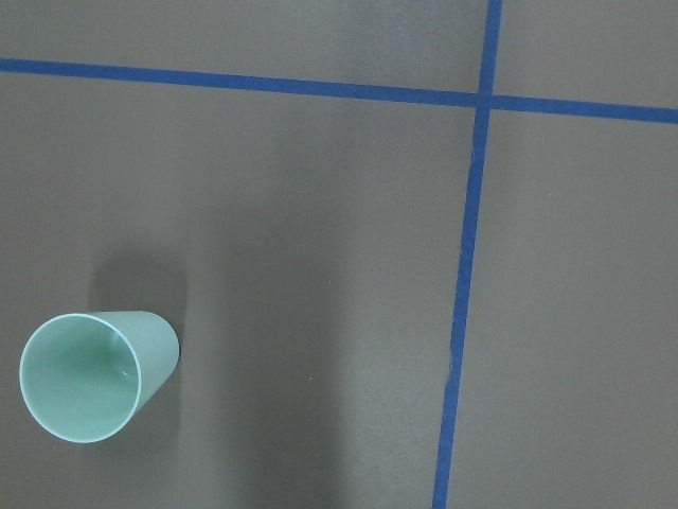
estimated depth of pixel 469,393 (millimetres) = 356
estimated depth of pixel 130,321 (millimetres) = 316
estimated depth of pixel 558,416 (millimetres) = 351
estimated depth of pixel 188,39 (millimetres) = 363
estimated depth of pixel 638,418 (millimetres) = 347
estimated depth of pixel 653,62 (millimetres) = 339
